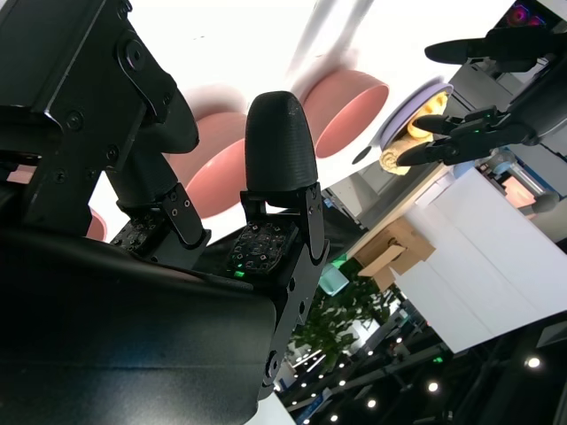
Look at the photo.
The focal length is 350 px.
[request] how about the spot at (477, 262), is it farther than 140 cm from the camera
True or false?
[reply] True.
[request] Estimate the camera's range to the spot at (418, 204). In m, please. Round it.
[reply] 2.25 m.
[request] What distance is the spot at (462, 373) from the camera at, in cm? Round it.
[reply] 403 cm.
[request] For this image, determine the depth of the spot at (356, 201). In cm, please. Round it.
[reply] 212 cm.
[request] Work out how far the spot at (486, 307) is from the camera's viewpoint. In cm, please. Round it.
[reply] 216 cm.
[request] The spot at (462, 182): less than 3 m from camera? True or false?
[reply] True.
